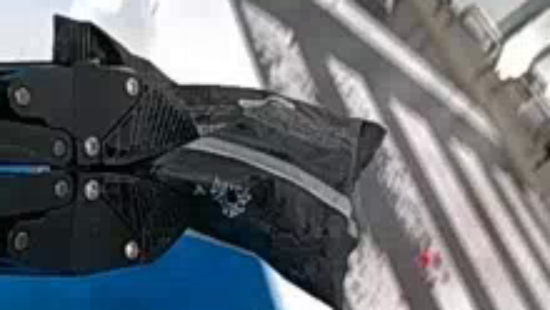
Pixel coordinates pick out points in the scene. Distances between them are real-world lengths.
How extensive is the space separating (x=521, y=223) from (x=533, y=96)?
6.718ft

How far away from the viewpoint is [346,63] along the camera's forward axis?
367.3 cm

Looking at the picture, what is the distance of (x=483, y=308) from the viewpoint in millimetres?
2803

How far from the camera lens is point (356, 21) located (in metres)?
4.607

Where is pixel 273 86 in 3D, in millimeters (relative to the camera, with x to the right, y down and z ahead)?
(6, -324, 2608)

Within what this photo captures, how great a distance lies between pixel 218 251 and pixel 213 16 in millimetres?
429

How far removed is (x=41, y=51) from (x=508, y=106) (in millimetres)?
6338

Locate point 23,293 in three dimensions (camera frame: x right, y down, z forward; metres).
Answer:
(-0.124, 0.070, 0.296)

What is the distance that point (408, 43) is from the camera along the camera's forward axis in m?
5.504

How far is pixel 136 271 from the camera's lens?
1.078 ft

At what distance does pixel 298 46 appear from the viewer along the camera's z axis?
3187 millimetres

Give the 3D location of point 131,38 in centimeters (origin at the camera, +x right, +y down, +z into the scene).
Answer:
(-12.7, -10.6, 52.3)

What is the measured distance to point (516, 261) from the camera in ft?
12.407

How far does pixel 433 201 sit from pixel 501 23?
3670 millimetres

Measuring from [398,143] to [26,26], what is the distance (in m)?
3.197

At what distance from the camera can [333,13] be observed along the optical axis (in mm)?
4204

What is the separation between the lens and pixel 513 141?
6.042 m
